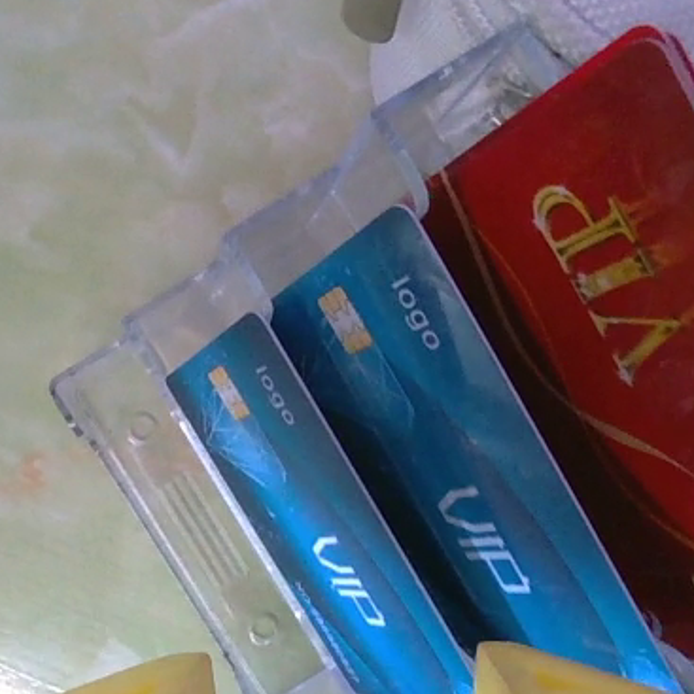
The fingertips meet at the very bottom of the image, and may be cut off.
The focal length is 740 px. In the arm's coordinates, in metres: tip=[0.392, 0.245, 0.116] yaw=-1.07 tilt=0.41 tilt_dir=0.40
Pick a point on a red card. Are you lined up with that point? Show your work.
Red card: pixel (609, 239)
Spot straight below the gripper: (331, 574)
Error right in the image ≈ 0.036 m
Error up in the image ≈ 0.055 m
Image right, in the arm's axes = (cos(yaw), sin(yaw)) = (cos(-1.07), sin(-1.07)) = (0.480, -0.877)
Image up, in the arm's axes = (-sin(yaw), cos(yaw)) = (0.877, 0.480)
Move = error right × image right + error up × image up = 0.036 × (0.480, -0.877) + 0.055 × (0.877, 0.480) = (0.066, -0.005) m
Goal = tip + move = (0.392, 0.245) + (0.066, -0.005) = (0.458, 0.240) m
Length of the move = √(0.066² + (-0.005)²) = 0.066 m
Lined up (within 0.02 m)? 0.066 ≥ 0.02, so no
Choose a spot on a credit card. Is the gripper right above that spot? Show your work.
Credit card: pixel (239, 392)
Spot straight below the gripper: (331, 574)
Error right in the image ≈ -0.017 m
Error up in the image ≈ 0.036 m
Image right, in the arm's axes = (cos(yaw), sin(yaw)) = (cos(-1.07), sin(-1.07)) = (0.480, -0.877)
Image up, in the arm's axes = (-sin(yaw), cos(yaw)) = (0.877, 0.480)
Move = error right × image right + error up × image up = -0.017 × (0.480, -0.877) + 0.036 × (0.877, 0.480) = (0.023, 0.032) m
Goal = tip + move = (0.392, 0.245) + (0.023, 0.032) = (0.415, 0.277) m
Length of the move = √(0.023² + 0.032²) = 0.039 m
Lined up (within 0.02 m)? 0.039 ≥ 0.02, so no
